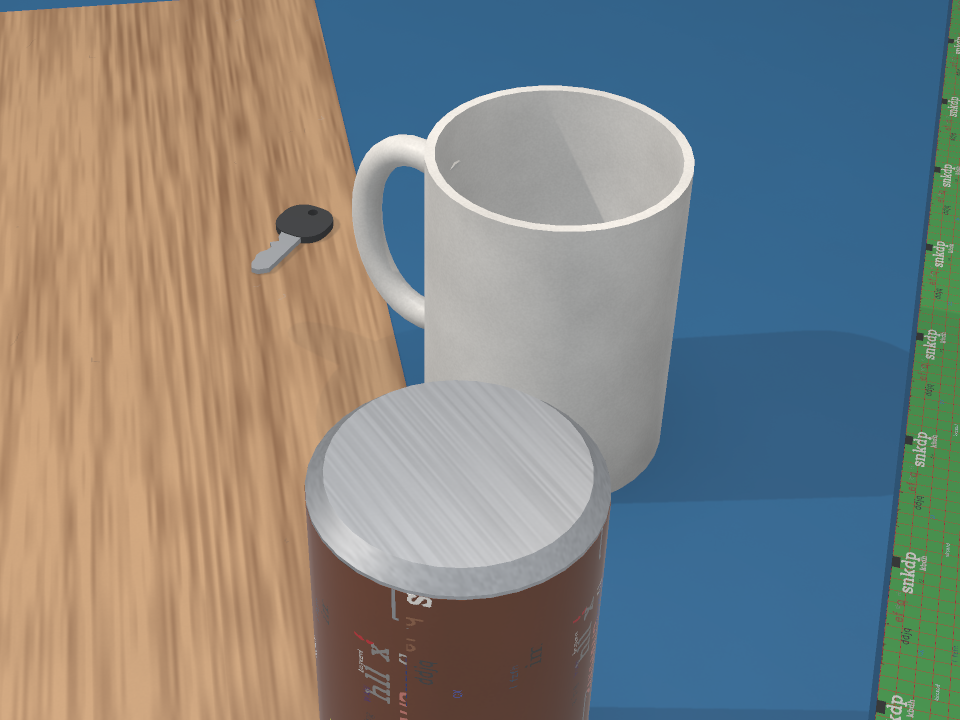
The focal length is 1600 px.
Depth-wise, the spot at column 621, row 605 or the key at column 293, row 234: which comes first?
the spot at column 621, row 605
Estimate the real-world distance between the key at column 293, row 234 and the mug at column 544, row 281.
18.6 centimetres
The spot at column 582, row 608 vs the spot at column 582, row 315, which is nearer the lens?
the spot at column 582, row 608
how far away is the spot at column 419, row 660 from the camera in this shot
33.3 centimetres
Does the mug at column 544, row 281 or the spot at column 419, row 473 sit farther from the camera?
the mug at column 544, row 281
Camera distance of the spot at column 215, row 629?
46.4 centimetres
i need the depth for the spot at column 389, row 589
32.2 centimetres
